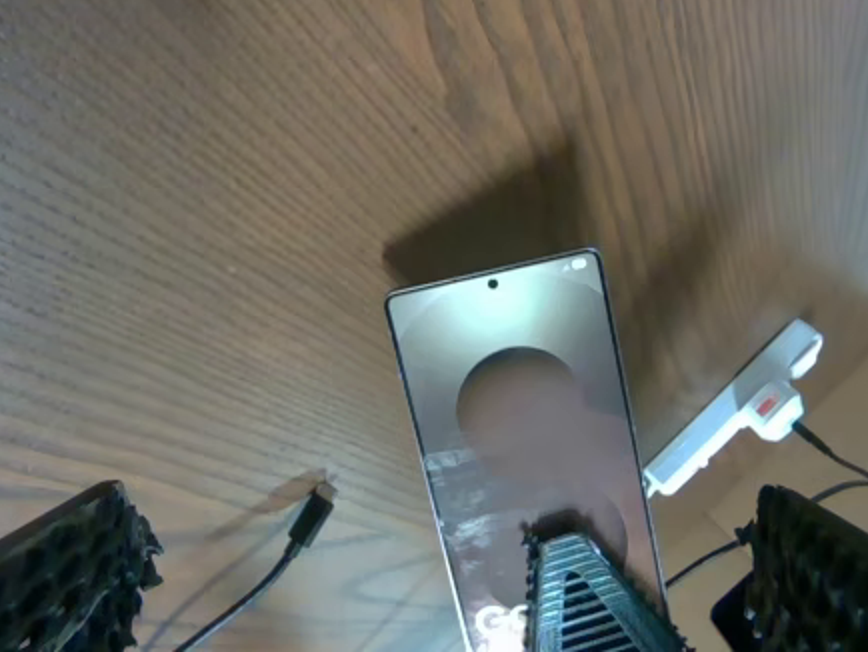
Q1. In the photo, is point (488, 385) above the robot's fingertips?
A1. Yes.

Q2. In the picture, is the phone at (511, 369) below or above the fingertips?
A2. In the picture, the phone at (511, 369) is above the fingertips.

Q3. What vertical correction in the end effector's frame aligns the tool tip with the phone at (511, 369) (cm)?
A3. The up/down move of the end effector in its own frame that lines it up with the phone at (511, 369) is 4.9 cm down.

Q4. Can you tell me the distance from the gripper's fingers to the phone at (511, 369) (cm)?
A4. The phone at (511, 369) is located 12.9 cm from the end effector's fingertips.

